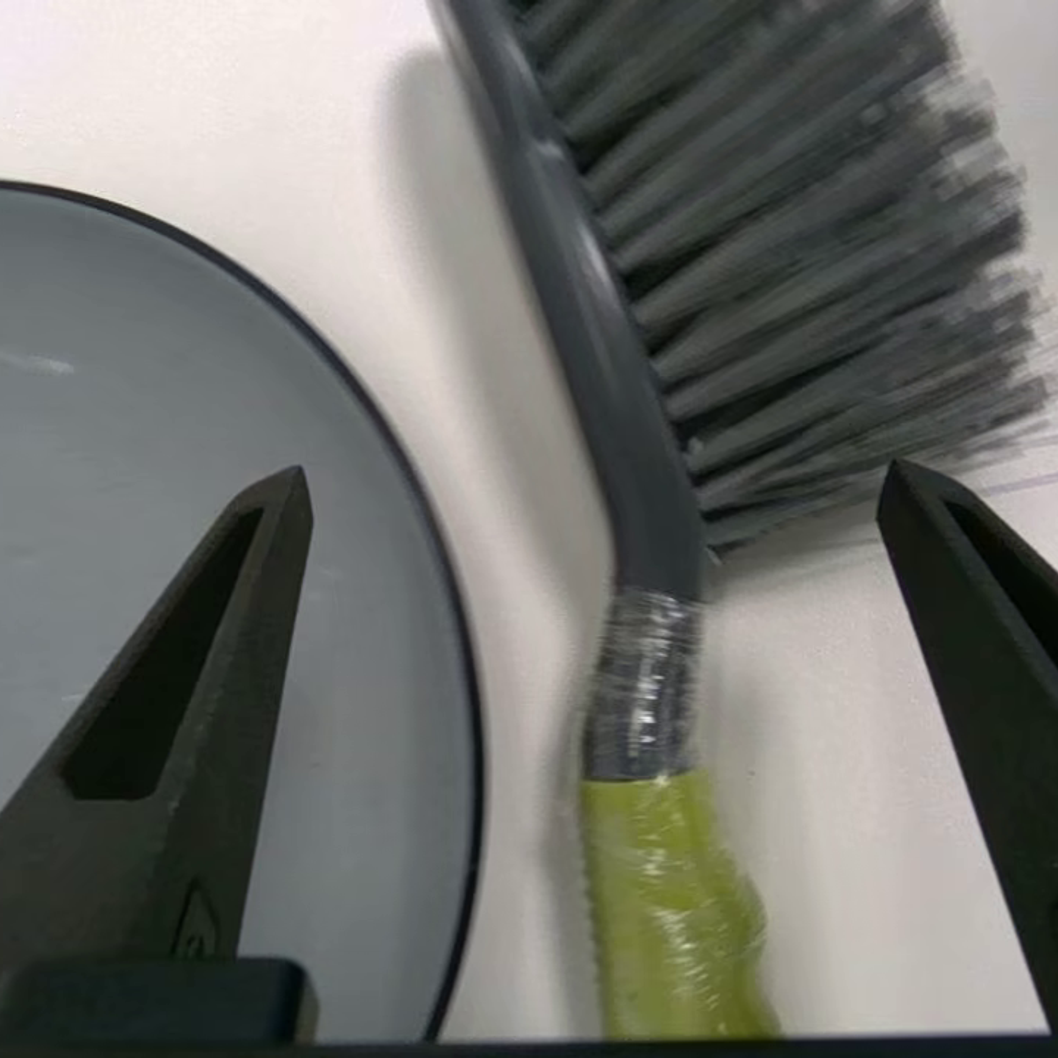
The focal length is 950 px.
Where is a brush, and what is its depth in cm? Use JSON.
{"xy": [758, 178], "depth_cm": 15.1}
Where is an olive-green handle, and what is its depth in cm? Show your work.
Pixel: (673, 898)
Opposite edges: (593, 918), (756, 899)
Size in the image = sqrt((756 - 593)^2 + (918 - 899)^2) = 164 px
Actual size ≈ 2.7 cm
Distance from the camera = focal length * actual size / size in the image = 950 * 2.7 / 164 = 15.6 cm
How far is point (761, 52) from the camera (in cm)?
14.9
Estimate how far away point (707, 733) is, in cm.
18.0
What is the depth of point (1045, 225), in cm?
18.1
